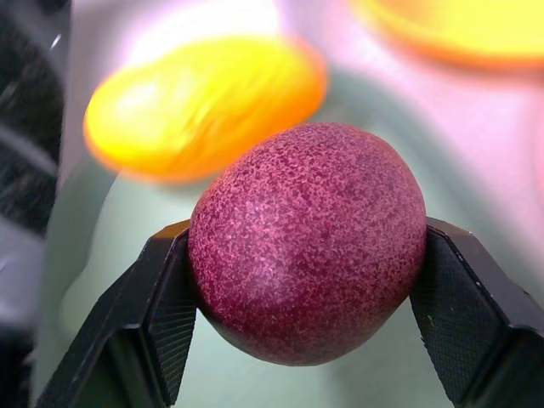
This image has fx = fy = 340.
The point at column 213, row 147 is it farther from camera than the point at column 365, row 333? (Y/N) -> Y
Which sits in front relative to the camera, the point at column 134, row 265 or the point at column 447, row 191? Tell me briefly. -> I'd say the point at column 134, row 265.
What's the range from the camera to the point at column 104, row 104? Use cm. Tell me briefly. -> 15 centimeters.
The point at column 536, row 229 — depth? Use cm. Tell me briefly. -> Depth: 13 centimeters.
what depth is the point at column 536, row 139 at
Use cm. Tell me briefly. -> Its depth is about 16 centimeters.
